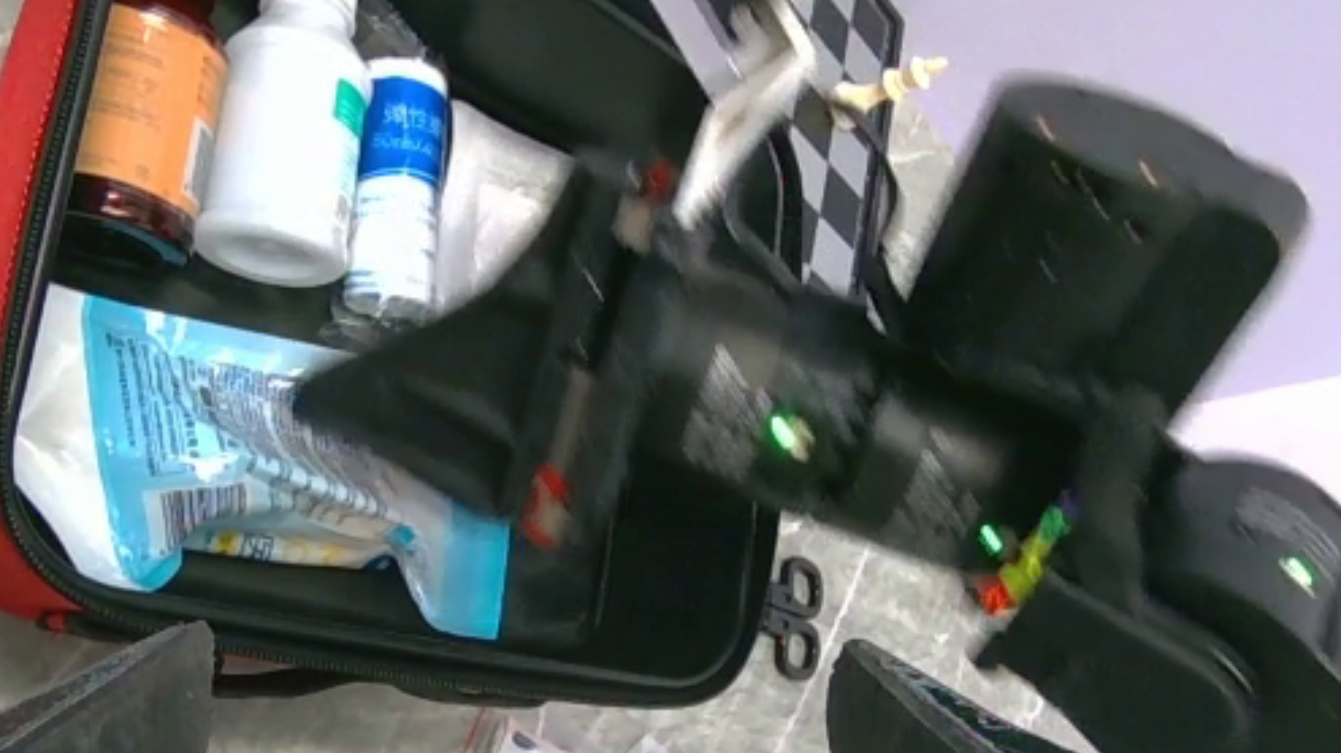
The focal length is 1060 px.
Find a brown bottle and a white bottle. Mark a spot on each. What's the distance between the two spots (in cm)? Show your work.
Brown bottle: at (144, 155), depth ≈ 27.6 cm
White bottle: at (277, 209), depth ≈ 30.3 cm
Difference in the image plane ≈ 2.9 cm
Depth difference = 30.3 - 27.6 = 2.7 cm
Straight-line distance = √(difference in the image plane² + depth difference²) = √(2.9² + 2.7²) = 4.0 cm
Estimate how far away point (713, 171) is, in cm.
25.6
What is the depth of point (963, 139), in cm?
74.0
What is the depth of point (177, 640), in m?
0.139
